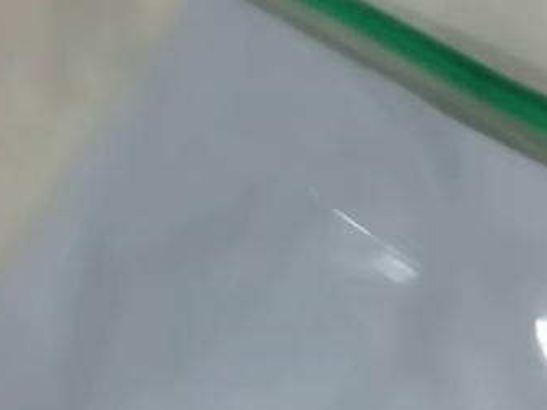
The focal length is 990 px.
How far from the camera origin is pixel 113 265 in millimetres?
353

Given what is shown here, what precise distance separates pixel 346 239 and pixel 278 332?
35 millimetres

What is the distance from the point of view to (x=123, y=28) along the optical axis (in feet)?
1.289

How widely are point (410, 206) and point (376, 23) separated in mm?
66

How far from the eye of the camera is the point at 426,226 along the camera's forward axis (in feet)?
0.929

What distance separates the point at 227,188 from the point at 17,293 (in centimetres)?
10.3

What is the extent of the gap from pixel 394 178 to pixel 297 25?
7.4cm

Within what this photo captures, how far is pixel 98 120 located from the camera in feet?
1.261

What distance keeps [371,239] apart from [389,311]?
23mm

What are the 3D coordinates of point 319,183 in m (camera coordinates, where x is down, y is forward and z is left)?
(-0.007, 0.311, -0.014)

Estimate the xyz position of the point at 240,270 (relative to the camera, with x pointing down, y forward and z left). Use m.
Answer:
(0.021, 0.317, 0.010)

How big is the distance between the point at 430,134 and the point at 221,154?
7.9 cm

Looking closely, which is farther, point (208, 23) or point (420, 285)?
point (208, 23)

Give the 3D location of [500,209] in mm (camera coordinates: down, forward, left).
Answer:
(1, 271, -61)

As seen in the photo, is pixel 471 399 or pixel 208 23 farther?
pixel 208 23

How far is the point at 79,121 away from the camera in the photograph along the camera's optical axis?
15.38 inches

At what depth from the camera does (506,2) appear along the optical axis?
11.57 inches

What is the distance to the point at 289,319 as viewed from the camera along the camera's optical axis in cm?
30.0

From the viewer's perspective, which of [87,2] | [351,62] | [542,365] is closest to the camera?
[542,365]

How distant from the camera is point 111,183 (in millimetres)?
367

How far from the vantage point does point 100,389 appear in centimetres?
33.7

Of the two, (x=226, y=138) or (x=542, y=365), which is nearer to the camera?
(x=542, y=365)

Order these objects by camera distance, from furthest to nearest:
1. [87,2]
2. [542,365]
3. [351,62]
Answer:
[87,2], [351,62], [542,365]
